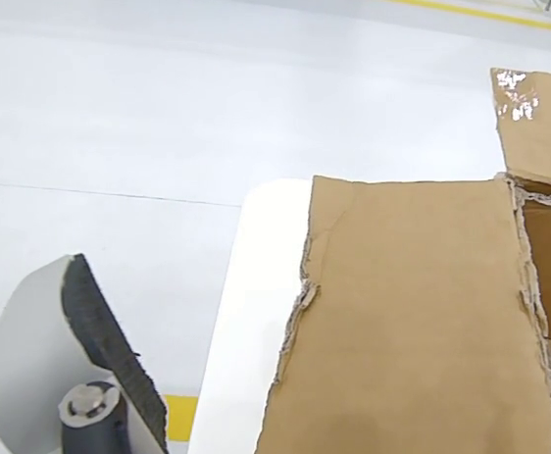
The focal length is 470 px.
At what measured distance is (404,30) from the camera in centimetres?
232.6

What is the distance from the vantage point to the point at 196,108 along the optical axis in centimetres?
170.7

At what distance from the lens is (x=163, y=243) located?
128.5 centimetres

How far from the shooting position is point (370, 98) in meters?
1.857

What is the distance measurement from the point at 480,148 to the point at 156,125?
45.34 inches

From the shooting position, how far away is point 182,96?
174.9 cm

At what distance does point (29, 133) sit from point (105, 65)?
446mm

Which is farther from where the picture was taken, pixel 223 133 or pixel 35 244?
pixel 223 133

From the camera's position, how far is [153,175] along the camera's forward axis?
145.9 centimetres

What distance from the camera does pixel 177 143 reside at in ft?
5.140

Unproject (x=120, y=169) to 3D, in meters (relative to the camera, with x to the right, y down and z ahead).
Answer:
(-0.448, -0.166, 1.465)

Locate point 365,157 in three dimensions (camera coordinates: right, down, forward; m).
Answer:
(0.305, -0.237, 1.600)

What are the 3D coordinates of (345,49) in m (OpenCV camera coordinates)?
(0.313, -0.790, 2.131)

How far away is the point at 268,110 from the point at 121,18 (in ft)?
2.778

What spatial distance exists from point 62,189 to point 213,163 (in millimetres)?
423

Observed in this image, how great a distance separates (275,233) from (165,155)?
1148 mm

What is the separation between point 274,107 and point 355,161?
0.384 m

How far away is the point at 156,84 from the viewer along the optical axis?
5.858 feet

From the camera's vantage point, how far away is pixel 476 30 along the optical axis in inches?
95.82
